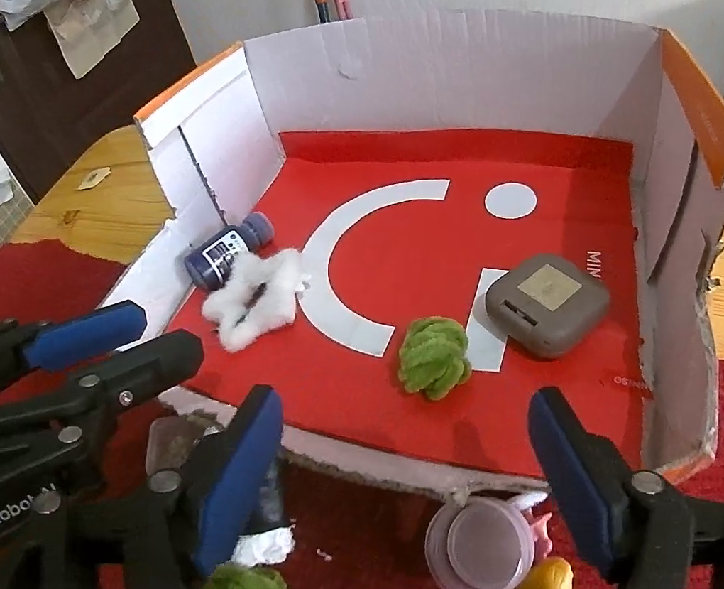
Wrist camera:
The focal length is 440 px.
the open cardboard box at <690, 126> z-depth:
0.134 metres
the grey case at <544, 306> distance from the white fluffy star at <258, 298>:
0.147 metres
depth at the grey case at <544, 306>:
0.177 metres
